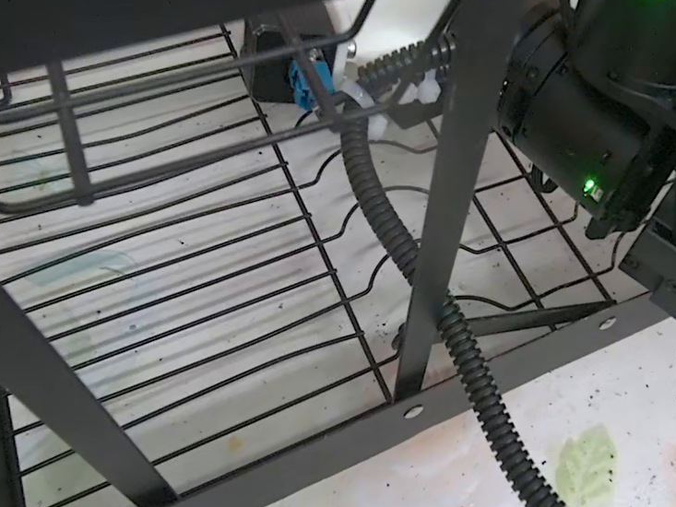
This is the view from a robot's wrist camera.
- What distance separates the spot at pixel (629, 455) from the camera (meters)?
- approx. 0.285 meters
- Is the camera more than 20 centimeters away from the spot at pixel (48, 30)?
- nope
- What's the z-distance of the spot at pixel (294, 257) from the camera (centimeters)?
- approx. 34.4 centimeters
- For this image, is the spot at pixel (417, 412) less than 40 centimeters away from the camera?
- yep
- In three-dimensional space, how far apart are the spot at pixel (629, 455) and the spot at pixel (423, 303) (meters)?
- approx. 0.175 meters
